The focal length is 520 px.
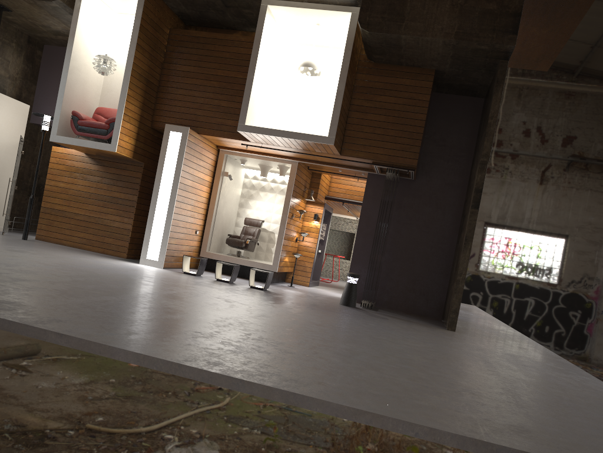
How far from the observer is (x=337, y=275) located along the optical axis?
2180cm

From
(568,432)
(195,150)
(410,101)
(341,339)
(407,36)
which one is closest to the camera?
(568,432)

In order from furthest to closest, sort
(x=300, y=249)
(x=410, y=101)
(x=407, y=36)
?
1. (x=300, y=249)
2. (x=410, y=101)
3. (x=407, y=36)

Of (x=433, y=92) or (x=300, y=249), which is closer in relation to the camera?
(x=433, y=92)

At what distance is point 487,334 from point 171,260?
22.5 feet

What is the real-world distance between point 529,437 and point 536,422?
522 mm

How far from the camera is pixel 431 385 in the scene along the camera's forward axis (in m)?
4.72

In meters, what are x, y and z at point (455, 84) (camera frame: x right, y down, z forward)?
(3.31, -3.61, 11.20)

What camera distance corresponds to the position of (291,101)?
1204cm

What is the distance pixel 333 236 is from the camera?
74.9ft

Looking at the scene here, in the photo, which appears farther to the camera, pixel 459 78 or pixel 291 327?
pixel 459 78

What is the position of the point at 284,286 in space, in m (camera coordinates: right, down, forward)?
(-0.43, 0.82, 12.76)

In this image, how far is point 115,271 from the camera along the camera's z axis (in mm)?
9054

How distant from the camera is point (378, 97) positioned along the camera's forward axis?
35.5 feet

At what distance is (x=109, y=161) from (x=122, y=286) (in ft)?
19.0

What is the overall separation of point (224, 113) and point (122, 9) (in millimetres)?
3509

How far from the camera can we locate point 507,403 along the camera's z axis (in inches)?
181

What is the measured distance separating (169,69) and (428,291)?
25.5 feet

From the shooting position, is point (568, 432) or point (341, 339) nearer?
point (568, 432)

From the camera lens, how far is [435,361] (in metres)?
6.06

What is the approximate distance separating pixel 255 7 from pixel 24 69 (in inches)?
269

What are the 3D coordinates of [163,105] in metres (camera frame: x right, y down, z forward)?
(-3.13, -3.34, 11.86)

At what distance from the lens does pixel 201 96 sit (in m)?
11.7
